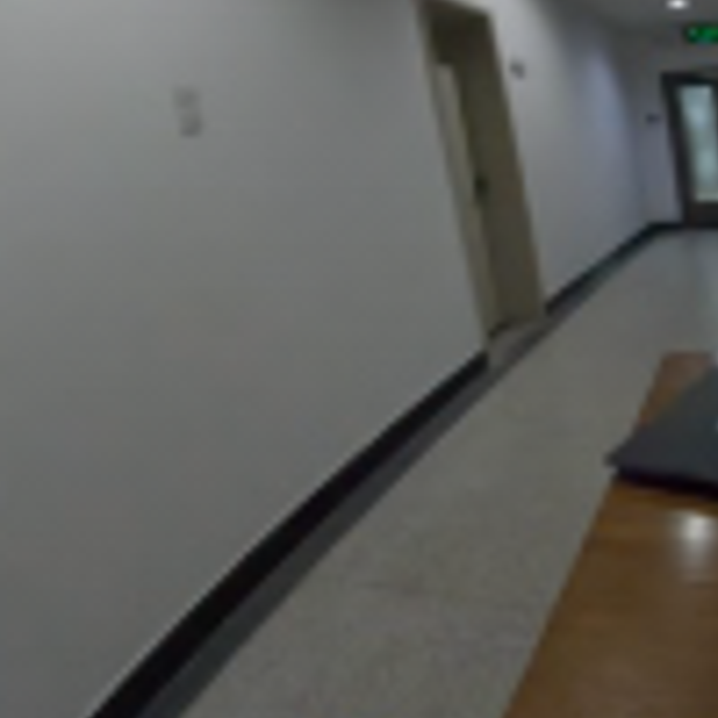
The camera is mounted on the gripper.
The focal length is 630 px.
Query: distance camera the speckled floor at 405,556
Answer in meters. Return JSON.
Result: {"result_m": 1.90}
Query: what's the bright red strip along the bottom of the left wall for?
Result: The strip along the bottom of that wall is black, not red, and looks like a baseboard.
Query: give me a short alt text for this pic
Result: Blurry, tilted view down an indoor corridor
Query: Tell which is farther away: the spot at 700,333 or the spot at 499,240. Return JSON.
Result: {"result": "spot at 499,240"}
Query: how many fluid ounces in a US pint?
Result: A US pint is 16 US fluid ounces.
Query: Which of these two is further from the camera: the spot at 455,32, the spot at 427,549? Return JSON.
Result: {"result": "spot at 455,32"}
Query: How far do you reckon the speckled floor at 405,556 is from the spot at 484,685? Answer in meters. Return JSON.
Result: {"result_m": 0.65}
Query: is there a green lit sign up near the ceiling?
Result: Yes, there's a green lit sign at the top right.
